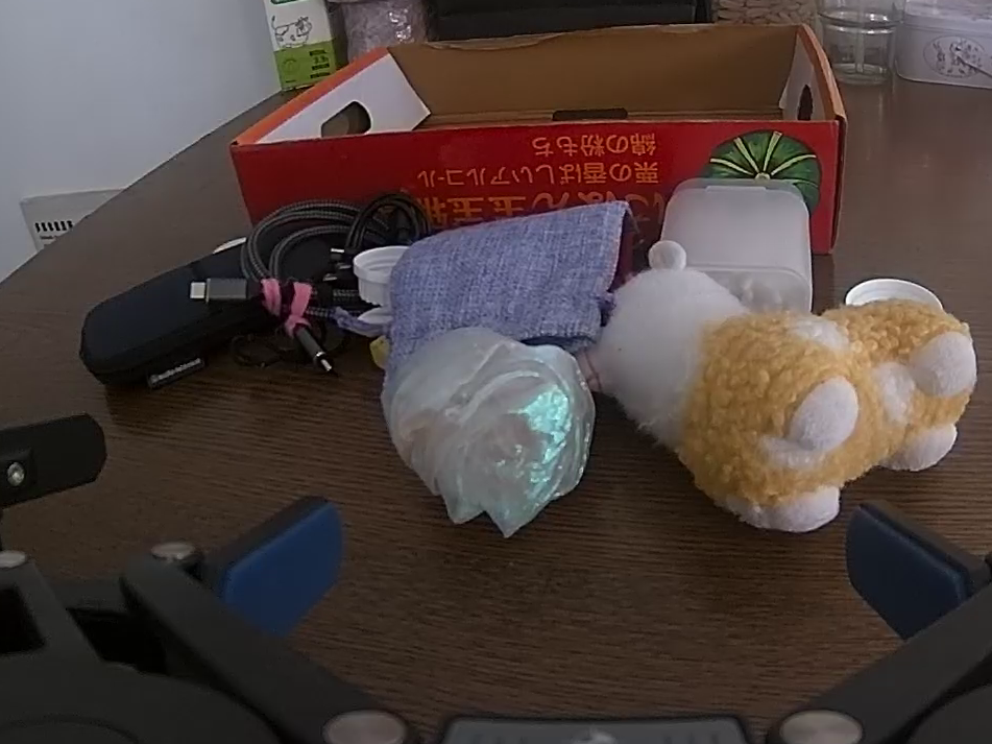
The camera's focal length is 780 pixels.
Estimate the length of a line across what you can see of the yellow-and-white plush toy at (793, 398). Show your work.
Physical size ≈ 12.5 cm
Opposite edges: (593, 366), (958, 426)
Size in pixels = √((958 - 593)² + (426 - 366)²) = 370 px
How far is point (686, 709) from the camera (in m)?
0.185
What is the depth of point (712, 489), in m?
0.225
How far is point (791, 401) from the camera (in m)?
0.204
